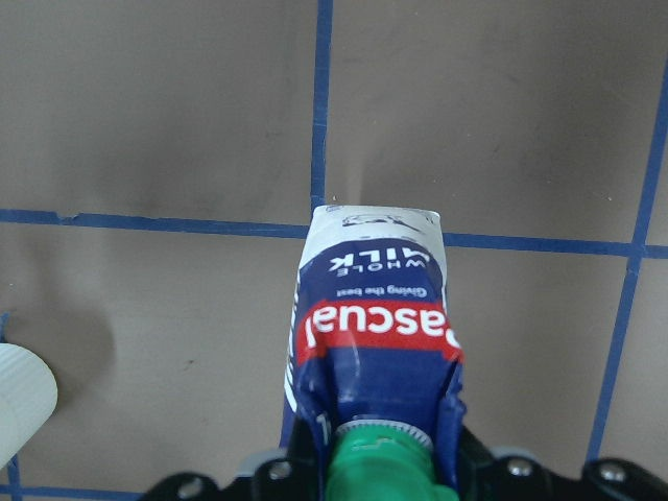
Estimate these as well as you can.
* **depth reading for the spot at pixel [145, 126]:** 340 millimeters
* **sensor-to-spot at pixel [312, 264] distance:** 204 millimeters
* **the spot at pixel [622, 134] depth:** 339 millimeters
